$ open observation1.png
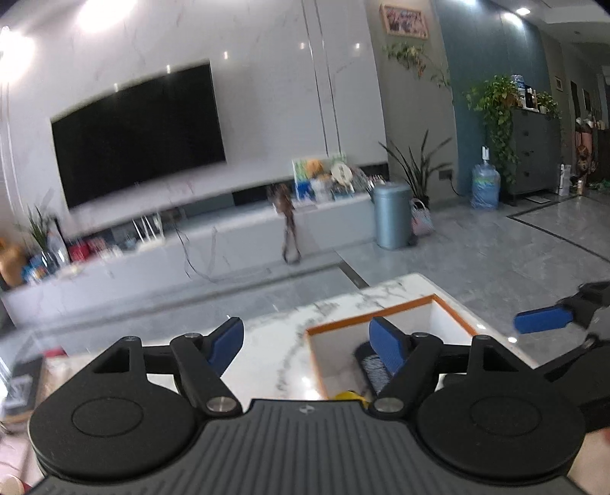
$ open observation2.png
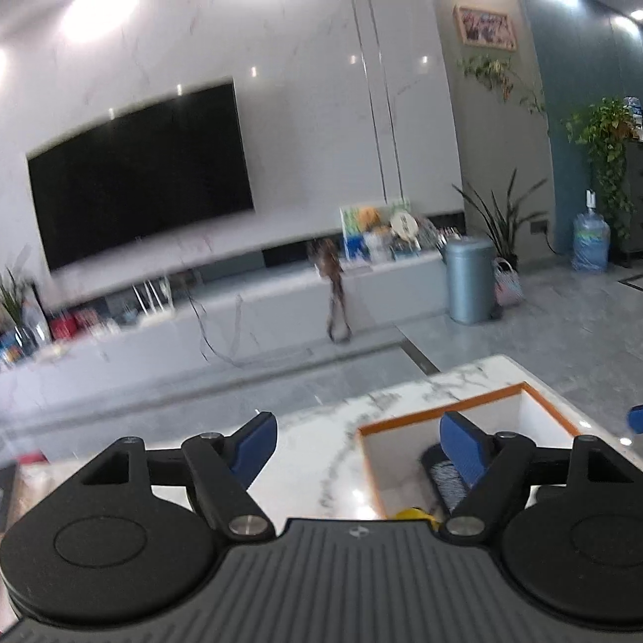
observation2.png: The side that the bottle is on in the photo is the right.
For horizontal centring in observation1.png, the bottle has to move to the left.
